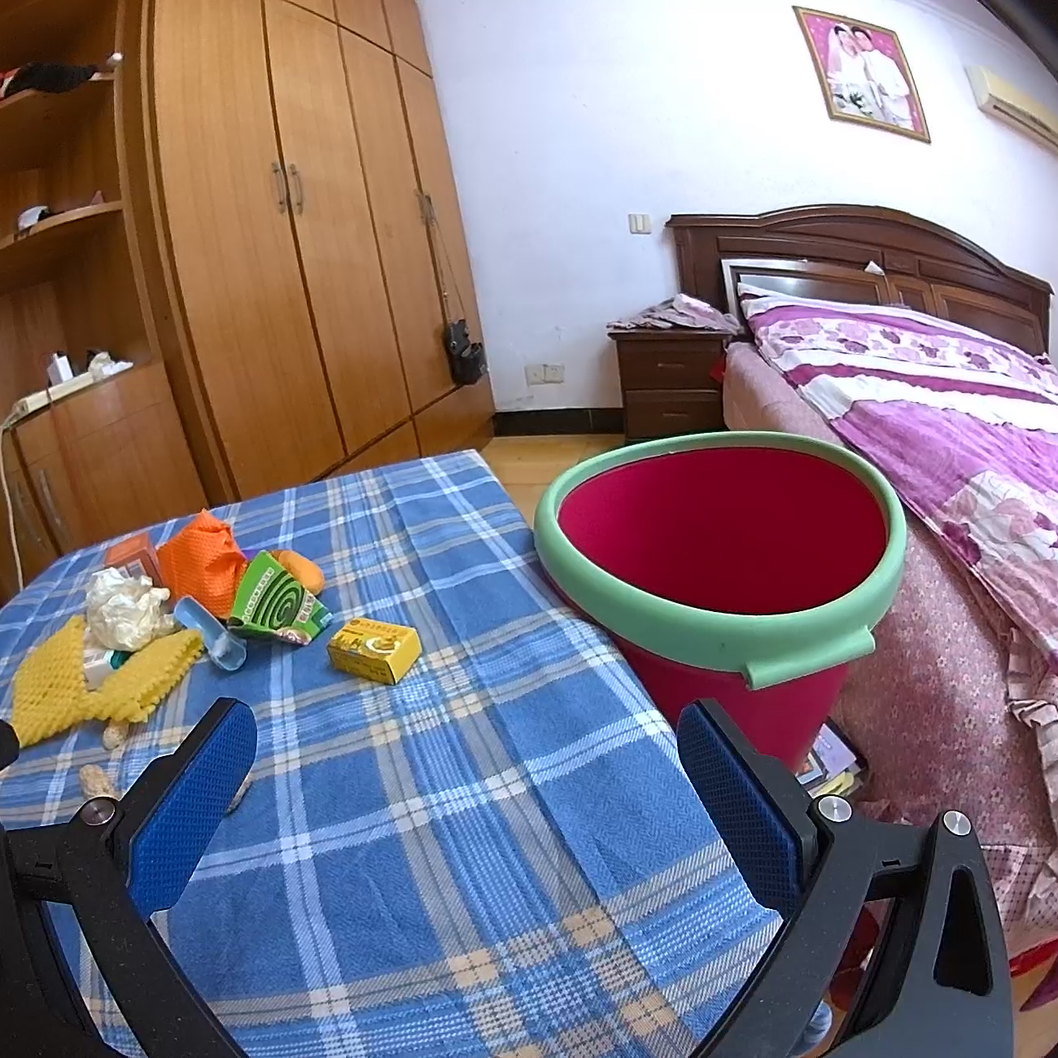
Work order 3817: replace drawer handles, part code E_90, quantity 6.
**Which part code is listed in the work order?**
The part code listed in the work order is E_90.

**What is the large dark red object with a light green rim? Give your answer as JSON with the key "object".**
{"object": "trash bin"}

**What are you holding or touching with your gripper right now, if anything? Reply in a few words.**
Nothing

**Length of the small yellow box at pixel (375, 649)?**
46 millimetres

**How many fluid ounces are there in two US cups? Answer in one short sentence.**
There are 16 US fluid ounces in two US cups.

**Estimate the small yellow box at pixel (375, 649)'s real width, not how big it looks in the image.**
31 millimetres

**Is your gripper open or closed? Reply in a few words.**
It is open

